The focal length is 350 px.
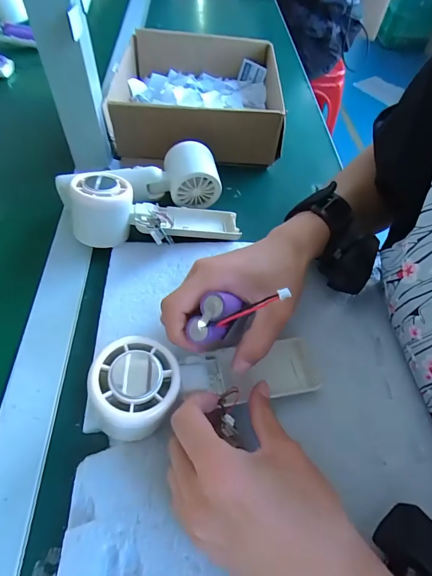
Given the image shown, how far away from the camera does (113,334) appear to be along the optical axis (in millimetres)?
290

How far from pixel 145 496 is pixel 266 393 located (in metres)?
0.103

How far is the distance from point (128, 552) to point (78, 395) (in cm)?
11.1

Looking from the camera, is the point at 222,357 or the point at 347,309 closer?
the point at 222,357

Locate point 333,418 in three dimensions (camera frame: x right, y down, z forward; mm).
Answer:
(91, 101, 271)

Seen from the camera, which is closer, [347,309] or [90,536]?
[90,536]

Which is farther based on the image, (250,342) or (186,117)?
(186,117)

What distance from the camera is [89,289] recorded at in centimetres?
31.7

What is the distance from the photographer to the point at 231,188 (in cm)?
41.8

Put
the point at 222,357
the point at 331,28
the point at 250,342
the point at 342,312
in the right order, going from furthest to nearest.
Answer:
the point at 331,28 > the point at 342,312 > the point at 222,357 > the point at 250,342

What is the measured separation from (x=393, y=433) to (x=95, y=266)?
0.941 ft

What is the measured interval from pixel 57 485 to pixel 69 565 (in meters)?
0.047

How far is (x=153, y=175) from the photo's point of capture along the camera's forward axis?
360mm

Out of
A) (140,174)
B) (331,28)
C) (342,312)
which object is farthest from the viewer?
(331,28)

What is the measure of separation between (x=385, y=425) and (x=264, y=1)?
1035mm

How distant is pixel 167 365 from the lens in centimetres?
22.9

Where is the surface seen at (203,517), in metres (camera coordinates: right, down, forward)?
(-0.006, 0.114, 0.177)

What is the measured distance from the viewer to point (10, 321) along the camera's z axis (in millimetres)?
625

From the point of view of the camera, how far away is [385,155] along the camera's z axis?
0.274 metres

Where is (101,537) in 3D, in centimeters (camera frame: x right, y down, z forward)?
(-7.0, 15.2, 21.8)

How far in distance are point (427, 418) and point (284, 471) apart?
0.472 feet

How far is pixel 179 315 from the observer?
227mm

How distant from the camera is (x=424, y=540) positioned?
19.8 cm
